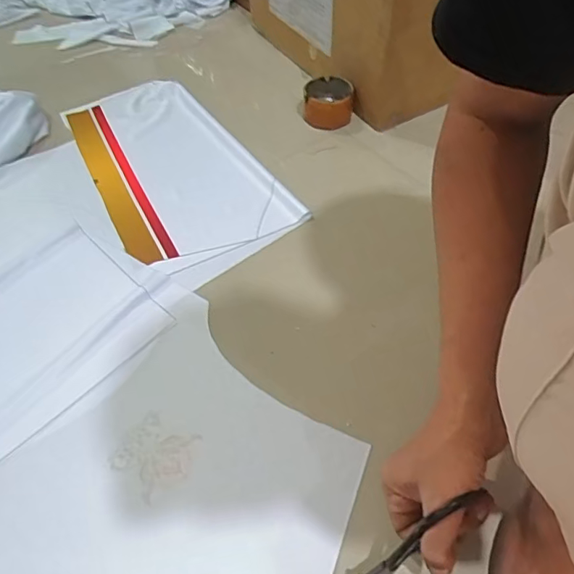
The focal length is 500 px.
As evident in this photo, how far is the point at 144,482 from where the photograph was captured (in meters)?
0.48

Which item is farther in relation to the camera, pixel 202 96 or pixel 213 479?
pixel 202 96

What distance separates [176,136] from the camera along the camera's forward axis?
0.77 m

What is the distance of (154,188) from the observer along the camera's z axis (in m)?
0.72

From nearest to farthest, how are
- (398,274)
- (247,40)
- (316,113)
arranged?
(398,274), (316,113), (247,40)

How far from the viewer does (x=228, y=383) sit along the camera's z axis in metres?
0.54

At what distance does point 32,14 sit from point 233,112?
436 millimetres

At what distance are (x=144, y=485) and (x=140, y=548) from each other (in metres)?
0.05

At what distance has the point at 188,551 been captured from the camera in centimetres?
43.9

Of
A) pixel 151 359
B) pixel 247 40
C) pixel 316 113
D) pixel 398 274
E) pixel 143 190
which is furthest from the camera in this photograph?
pixel 247 40

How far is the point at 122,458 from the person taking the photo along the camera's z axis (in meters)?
0.49

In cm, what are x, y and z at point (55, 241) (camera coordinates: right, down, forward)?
(-30.3, -5.9, 65.8)

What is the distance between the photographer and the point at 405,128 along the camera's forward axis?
81.5cm

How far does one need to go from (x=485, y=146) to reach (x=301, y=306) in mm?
286

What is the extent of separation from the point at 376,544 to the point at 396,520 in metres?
0.04

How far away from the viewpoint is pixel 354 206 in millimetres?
697

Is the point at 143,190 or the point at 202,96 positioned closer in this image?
the point at 143,190

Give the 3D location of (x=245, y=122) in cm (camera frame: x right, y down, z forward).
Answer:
(-8.9, -34.9, 107.2)

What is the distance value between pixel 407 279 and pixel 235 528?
350 millimetres

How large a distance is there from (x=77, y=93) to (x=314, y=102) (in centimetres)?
53.3

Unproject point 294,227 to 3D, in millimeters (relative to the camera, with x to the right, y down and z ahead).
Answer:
(10, -80, 679)

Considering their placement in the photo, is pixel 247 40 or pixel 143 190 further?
pixel 247 40

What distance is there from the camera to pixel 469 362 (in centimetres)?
38.8
